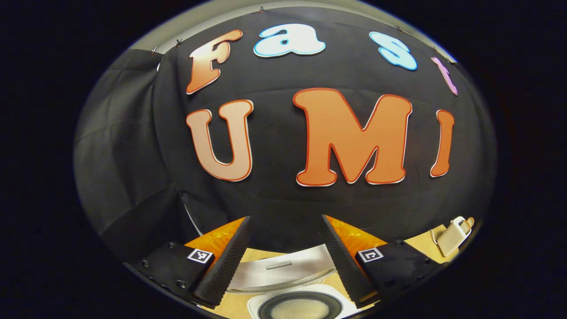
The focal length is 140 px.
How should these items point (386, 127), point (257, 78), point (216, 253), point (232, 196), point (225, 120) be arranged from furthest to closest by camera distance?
point (232, 196) → point (225, 120) → point (257, 78) → point (386, 127) → point (216, 253)

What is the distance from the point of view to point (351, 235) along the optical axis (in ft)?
0.314

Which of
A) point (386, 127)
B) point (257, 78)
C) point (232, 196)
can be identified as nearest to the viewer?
point (386, 127)

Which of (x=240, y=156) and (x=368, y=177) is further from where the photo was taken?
(x=240, y=156)

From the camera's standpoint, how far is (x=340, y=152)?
1.225ft

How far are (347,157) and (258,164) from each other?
0.906ft

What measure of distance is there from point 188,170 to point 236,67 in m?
0.558

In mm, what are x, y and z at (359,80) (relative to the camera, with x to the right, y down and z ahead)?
(225, -271, 310)

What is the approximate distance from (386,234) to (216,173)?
30.94 inches

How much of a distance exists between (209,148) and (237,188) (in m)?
0.207

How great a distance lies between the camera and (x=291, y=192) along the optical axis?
0.450 meters

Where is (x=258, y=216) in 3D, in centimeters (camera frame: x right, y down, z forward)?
(-9.9, 25.5, 52.8)

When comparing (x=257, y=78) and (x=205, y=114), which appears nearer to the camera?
(x=257, y=78)

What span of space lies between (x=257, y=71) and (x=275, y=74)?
0.064 meters

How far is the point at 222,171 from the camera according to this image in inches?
19.84

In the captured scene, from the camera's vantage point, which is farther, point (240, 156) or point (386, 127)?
point (240, 156)

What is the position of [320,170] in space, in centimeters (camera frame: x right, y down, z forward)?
(10.9, 3.0, 40.1)

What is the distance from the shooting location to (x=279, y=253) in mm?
515

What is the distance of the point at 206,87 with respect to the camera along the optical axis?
0.422m

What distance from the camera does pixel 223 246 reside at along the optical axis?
8.3 centimetres

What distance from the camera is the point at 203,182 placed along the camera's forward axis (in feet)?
1.996

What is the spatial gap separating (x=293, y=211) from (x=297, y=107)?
1.261 ft

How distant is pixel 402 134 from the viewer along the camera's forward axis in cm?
31.9
